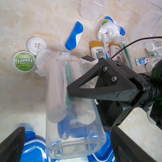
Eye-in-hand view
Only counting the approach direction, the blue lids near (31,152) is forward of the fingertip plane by 4.5 cm.
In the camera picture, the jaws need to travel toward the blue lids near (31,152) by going down.
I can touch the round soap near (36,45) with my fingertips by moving 7.4 cm left, 4.6 cm up and 18.4 cm forward.
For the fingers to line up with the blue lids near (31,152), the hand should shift 6.8 cm left.
